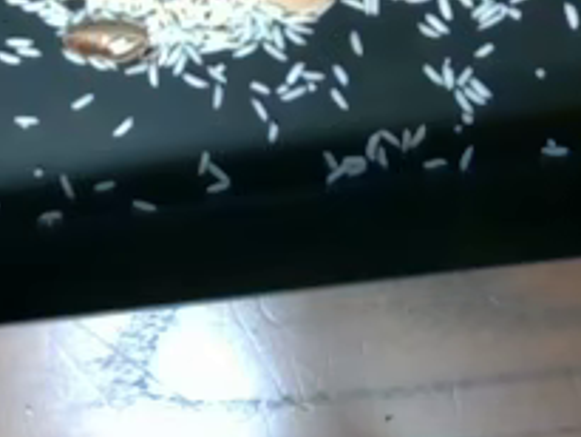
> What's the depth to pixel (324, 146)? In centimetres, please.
~24cm
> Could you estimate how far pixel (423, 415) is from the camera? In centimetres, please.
~27cm
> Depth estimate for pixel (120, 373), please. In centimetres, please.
~27cm
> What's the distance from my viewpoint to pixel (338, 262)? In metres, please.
~0.22m
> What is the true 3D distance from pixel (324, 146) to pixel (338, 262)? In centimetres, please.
~3cm
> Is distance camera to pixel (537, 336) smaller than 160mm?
no
